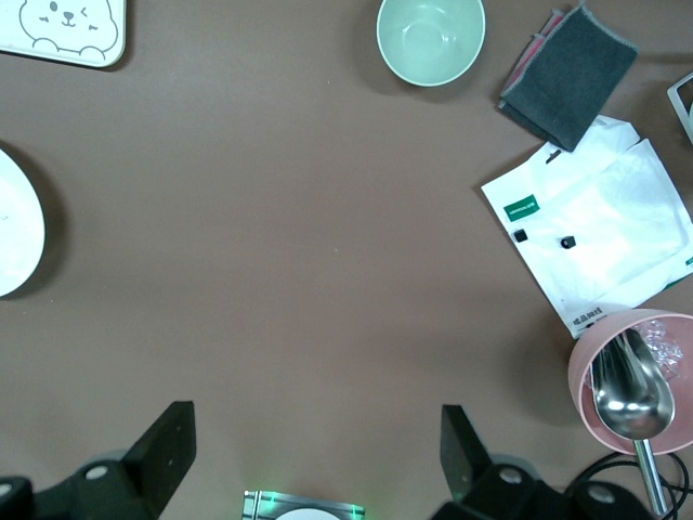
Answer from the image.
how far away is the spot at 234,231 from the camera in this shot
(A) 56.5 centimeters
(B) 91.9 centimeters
A
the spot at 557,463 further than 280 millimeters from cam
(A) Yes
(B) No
A
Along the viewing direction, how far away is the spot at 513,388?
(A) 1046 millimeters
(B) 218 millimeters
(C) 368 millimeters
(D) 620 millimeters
D
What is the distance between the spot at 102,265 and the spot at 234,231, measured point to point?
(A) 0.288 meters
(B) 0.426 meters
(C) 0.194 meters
C
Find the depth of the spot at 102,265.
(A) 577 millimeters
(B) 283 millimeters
A
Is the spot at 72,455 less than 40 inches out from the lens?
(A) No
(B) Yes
B
